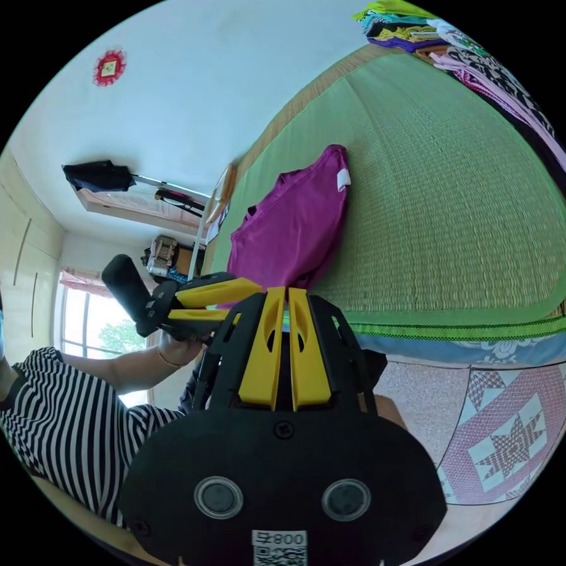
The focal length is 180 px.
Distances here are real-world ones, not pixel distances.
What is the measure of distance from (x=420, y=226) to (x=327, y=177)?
0.864 feet

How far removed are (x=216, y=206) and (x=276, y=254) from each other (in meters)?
1.081

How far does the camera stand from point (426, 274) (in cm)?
19.3

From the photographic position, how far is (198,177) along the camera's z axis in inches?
60.40

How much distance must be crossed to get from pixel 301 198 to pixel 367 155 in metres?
0.212

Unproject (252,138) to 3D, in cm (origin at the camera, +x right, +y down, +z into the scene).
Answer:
(-23.7, -112.6, 111.5)

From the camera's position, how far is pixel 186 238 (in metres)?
2.978

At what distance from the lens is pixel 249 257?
671 millimetres

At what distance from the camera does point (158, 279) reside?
128.61 inches

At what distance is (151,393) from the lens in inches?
121.89

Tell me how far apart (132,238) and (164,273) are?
3.939 feet

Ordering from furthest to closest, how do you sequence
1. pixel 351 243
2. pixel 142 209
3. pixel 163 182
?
pixel 142 209
pixel 163 182
pixel 351 243

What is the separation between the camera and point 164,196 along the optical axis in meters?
1.618

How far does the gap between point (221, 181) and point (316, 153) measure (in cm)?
122.9

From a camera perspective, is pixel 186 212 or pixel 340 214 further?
pixel 186 212

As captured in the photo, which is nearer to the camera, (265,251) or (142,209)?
(265,251)

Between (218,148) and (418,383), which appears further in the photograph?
(218,148)

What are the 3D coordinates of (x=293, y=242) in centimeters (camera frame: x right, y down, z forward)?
(2.8, -10.5, 45.6)

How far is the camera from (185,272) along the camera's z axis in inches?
122.08

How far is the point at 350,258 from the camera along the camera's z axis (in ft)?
1.014

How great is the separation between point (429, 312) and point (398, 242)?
0.378 ft

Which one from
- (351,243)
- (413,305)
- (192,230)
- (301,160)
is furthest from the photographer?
(192,230)

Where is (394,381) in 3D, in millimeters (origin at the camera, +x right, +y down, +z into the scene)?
(604, 524, 745)
